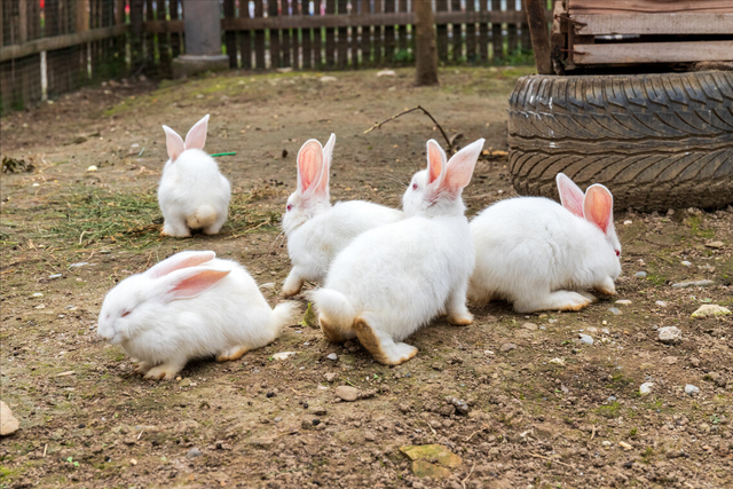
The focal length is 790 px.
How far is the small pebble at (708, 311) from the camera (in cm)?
370.1
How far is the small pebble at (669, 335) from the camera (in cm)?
349.2
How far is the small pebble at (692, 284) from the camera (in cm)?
405.9
